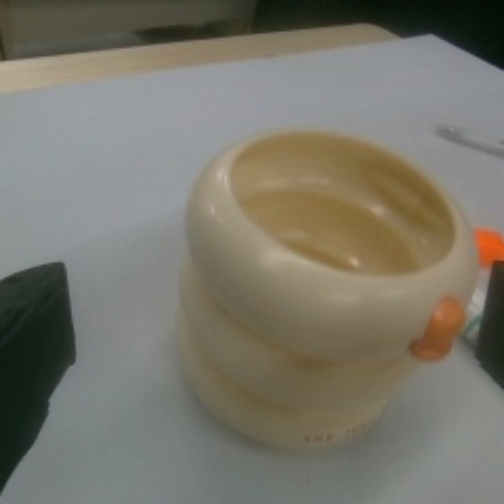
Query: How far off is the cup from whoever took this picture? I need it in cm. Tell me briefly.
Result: The depth of the cup is 12.6 cm.
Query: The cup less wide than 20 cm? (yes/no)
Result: yes
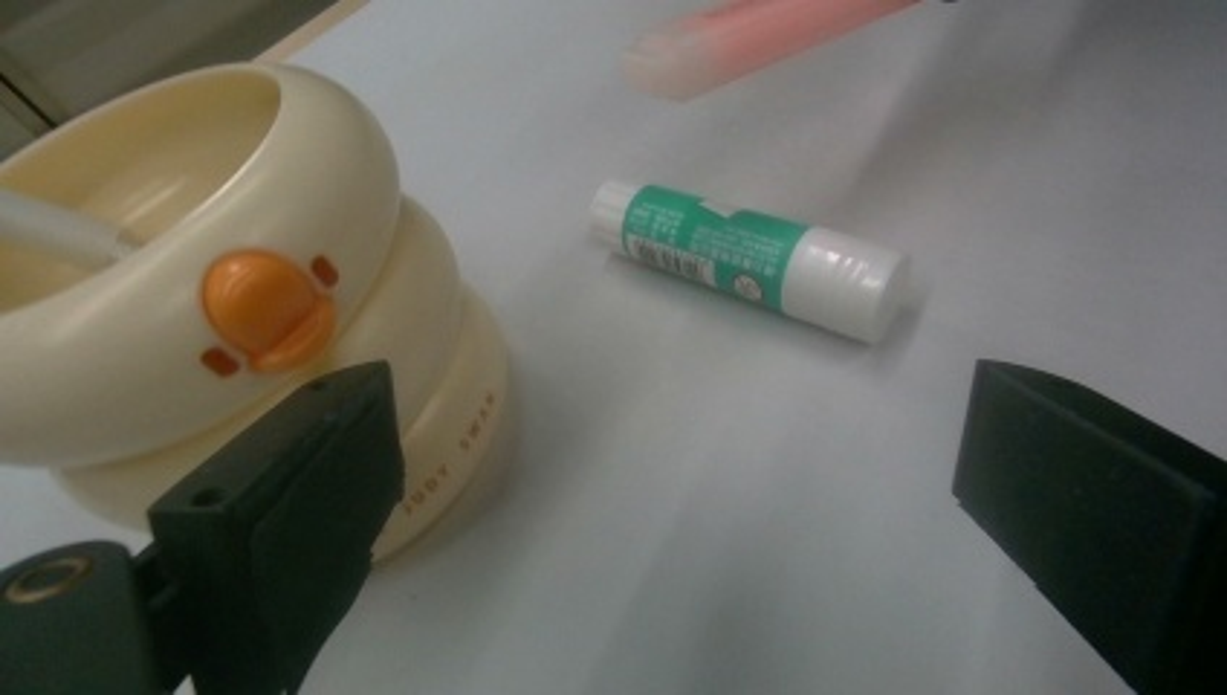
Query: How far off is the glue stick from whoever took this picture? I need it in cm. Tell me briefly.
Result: The depth of the glue stick is 17.4 cm.
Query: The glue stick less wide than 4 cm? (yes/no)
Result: yes
